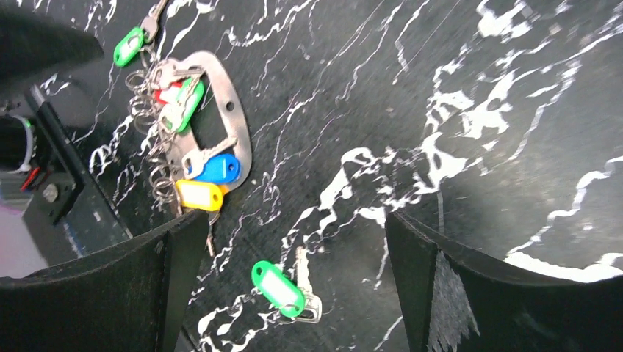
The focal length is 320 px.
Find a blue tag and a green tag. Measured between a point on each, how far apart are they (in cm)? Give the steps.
Blue tag: at (221, 169), depth ≈ 24.3 cm
Green tag: at (278, 289), depth ≈ 22.8 cm
Difference across the image ≈ 9.8 cm
Depth difference = 24.3 - 22.8 = 1.5 cm
Total distance = sqrt(difference across the image^2 + depth difference^2) = sqrt(9.8^2 + 1.5^2) = 9.9 cm
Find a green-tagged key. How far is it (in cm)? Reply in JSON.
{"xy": [195, 97], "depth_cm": 25.8}
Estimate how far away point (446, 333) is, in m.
0.08
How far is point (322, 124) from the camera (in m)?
0.22
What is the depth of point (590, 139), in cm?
15.8
